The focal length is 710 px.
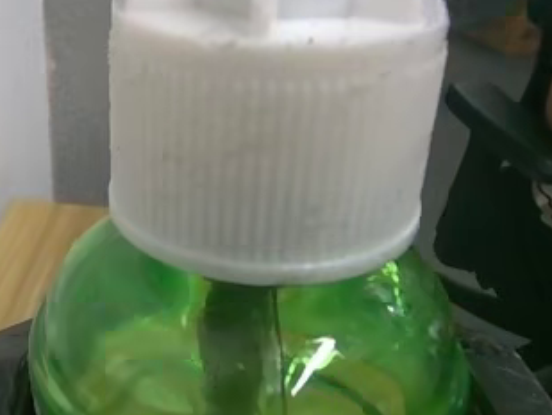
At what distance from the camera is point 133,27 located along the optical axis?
0.056 m

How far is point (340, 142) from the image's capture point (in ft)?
0.184

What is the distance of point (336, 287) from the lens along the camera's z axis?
0.062 meters

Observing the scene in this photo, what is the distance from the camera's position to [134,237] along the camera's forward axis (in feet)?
0.200

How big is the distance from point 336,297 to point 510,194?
2.870ft

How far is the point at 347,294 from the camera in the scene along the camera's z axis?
6.2 cm

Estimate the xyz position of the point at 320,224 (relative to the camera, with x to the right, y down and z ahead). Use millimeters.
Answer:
(3, 1, 58)

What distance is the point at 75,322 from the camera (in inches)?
2.50

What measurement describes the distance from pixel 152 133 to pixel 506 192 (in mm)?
884

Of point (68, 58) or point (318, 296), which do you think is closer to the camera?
point (318, 296)

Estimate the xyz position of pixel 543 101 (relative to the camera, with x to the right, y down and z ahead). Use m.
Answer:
(0.294, -0.117, 0.860)

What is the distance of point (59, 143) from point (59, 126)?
0.062 feet

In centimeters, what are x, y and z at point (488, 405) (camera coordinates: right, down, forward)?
(2.0, 1.9, 7.1)

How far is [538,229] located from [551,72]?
7.01 inches

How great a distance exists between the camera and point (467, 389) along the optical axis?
0.072 meters

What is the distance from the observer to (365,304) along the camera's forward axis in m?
0.063

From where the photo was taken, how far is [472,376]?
0.074m

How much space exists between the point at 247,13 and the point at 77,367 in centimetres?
3.4

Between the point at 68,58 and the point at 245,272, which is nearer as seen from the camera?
the point at 245,272

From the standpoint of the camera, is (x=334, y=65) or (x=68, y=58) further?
(x=68, y=58)

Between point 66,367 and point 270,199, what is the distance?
2.5cm
